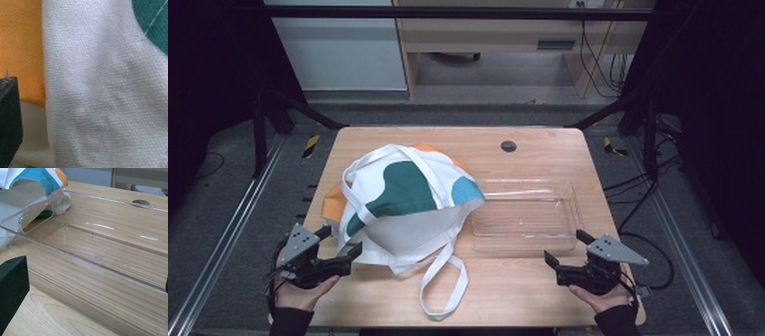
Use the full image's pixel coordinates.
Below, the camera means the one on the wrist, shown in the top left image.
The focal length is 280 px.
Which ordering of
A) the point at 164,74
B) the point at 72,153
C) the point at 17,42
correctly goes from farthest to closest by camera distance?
the point at 17,42
the point at 72,153
the point at 164,74

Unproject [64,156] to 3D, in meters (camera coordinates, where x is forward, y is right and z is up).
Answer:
(0.112, -0.007, -0.028)

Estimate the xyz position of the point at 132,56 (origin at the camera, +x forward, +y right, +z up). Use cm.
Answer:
(9.0, 1.6, 0.9)

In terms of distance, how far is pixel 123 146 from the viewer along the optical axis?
94mm

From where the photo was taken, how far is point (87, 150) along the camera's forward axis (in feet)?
0.340

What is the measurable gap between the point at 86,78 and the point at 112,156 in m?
0.029

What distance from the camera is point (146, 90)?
87 mm

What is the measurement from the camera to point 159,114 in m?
0.086

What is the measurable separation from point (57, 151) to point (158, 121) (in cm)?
4.6

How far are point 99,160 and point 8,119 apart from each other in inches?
1.37

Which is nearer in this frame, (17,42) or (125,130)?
(125,130)

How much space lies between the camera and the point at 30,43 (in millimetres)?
154

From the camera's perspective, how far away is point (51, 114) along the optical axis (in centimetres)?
11.3

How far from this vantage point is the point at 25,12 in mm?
157

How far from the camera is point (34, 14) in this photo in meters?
0.157

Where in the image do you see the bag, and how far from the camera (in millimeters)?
(117, 94), 94 millimeters

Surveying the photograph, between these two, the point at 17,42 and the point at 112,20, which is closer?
the point at 112,20

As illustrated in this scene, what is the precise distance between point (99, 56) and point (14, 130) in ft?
0.126
